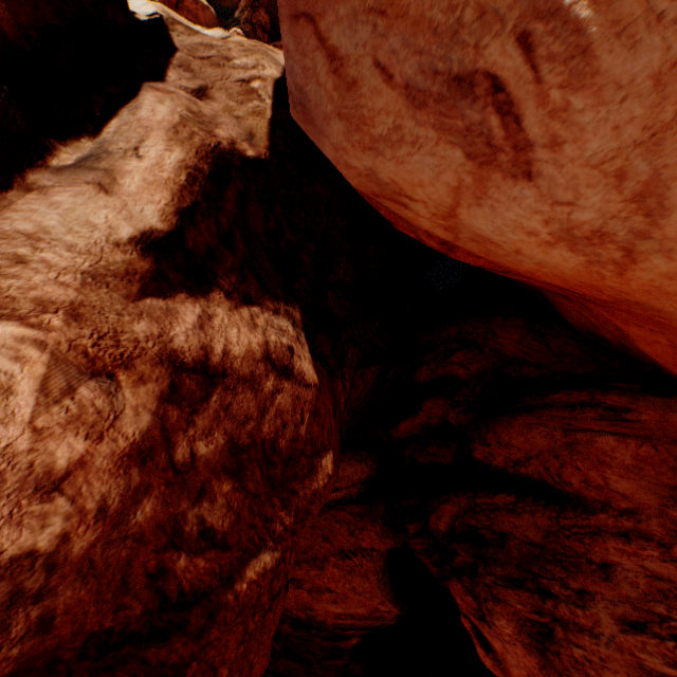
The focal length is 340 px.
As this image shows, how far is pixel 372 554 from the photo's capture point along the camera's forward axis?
469 inches

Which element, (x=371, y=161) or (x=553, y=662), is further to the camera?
(x=553, y=662)

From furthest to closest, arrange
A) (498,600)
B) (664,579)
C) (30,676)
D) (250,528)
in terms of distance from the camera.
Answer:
1. (498,600)
2. (664,579)
3. (250,528)
4. (30,676)

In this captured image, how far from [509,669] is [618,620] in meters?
2.84

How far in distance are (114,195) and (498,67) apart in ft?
14.8

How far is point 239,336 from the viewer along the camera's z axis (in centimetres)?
537

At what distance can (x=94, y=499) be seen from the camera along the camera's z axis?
3324 millimetres

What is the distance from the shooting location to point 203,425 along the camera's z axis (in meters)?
4.58

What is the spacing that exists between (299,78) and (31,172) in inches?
141

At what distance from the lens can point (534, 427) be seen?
720 cm

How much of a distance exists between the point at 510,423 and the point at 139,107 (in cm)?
908

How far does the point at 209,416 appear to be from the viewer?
4.70 m

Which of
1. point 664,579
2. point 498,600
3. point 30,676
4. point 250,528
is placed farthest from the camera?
point 498,600

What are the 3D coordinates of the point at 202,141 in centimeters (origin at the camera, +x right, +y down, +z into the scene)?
(-210, -305, 523)

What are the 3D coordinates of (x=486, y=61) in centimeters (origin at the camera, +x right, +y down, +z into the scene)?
(126, -237, 290)

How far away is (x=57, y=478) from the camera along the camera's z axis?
3.15 meters

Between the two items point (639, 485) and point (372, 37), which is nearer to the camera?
point (372, 37)

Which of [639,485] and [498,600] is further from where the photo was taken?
[498,600]

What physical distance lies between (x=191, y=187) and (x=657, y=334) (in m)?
7.00

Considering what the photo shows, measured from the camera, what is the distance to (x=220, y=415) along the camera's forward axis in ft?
15.8

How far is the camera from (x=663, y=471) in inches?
241

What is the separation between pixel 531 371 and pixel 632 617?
15.0ft

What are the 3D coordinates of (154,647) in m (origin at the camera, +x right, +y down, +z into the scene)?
(-2.18, 3.68, 4.02)
